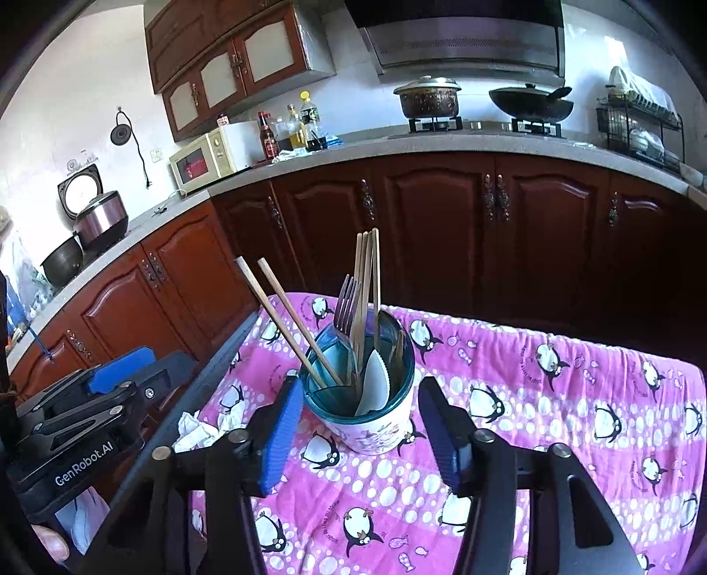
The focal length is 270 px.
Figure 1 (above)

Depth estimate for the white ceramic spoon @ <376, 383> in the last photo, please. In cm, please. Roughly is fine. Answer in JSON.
{"answer_cm": 24}

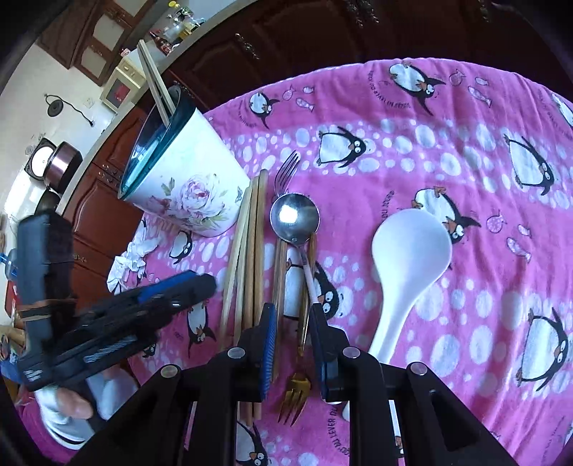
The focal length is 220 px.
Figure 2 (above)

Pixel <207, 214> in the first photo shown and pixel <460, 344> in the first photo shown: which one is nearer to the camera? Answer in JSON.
{"answer": "pixel <460, 344> in the first photo shown"}

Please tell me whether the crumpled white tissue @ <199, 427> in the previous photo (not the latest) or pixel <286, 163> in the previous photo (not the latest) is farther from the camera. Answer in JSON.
{"answer": "pixel <286, 163> in the previous photo (not the latest)"}

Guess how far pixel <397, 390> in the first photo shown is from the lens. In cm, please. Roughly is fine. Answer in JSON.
{"answer_cm": 25}

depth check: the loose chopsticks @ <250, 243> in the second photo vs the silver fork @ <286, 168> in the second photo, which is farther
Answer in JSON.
{"answer": "silver fork"}

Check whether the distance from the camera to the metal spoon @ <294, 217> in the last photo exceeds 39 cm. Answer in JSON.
{"answer": false}

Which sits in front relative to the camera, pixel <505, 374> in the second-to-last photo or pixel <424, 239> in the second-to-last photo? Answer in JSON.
{"answer": "pixel <505, 374> in the second-to-last photo"}

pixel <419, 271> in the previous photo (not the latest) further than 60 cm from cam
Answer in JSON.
{"answer": true}

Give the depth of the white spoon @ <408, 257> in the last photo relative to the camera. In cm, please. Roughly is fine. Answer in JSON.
{"answer_cm": 13}

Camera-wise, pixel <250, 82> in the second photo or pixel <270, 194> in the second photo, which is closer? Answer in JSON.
{"answer": "pixel <270, 194> in the second photo"}

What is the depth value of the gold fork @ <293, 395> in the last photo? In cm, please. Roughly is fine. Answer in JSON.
{"answer_cm": 12}

